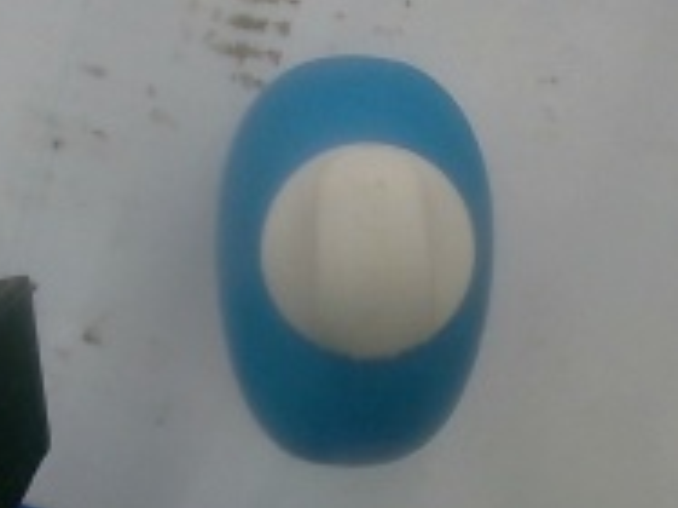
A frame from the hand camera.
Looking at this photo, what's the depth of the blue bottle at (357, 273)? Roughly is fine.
4 inches.
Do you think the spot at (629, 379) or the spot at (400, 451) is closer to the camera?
The spot at (400, 451).
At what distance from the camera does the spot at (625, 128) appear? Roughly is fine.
12 inches.
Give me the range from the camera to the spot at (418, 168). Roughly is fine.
4 inches.
